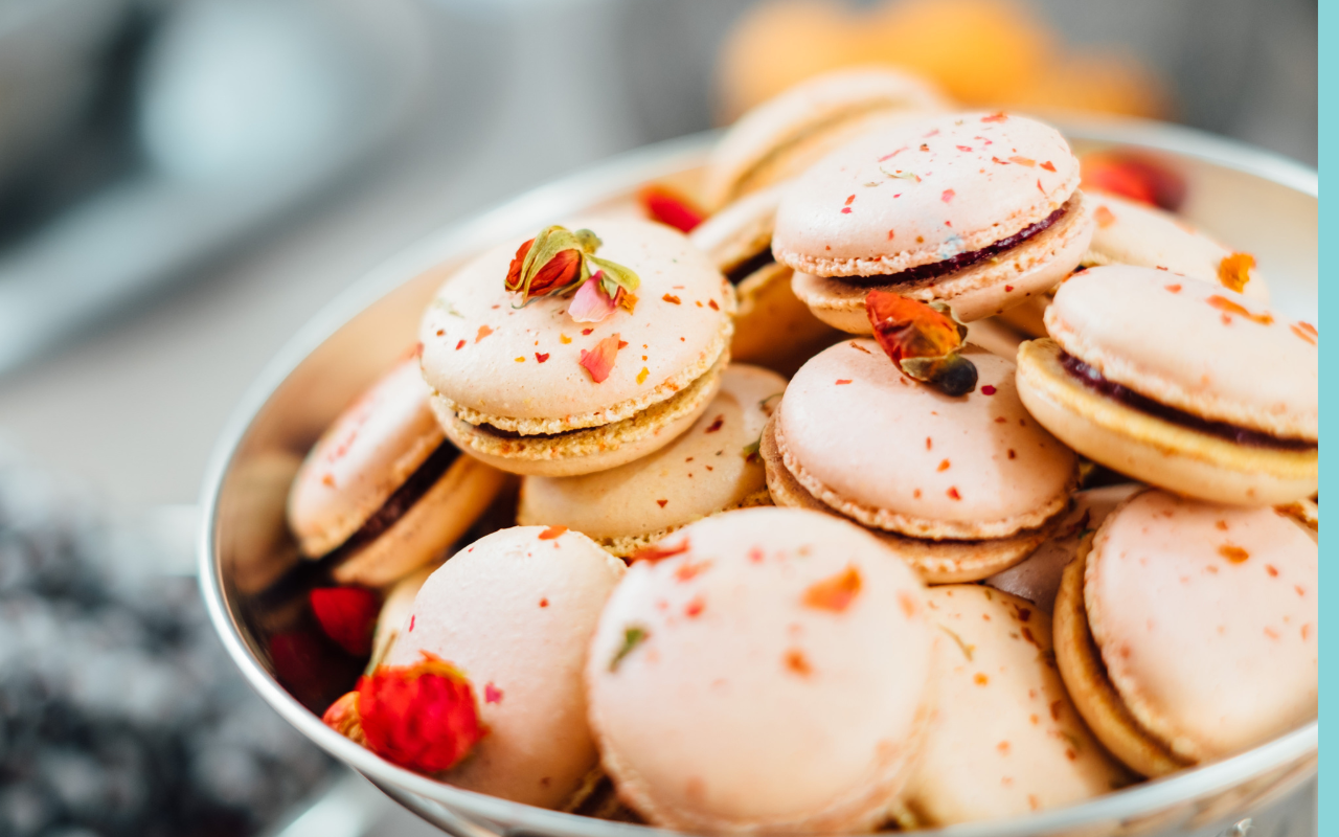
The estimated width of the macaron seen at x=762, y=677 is 0.043 meters.
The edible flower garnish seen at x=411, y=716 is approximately 0.016 meters in width.
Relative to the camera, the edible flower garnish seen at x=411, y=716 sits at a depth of 0.166 meters.
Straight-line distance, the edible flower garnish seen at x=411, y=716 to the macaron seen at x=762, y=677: 0.051 meters.
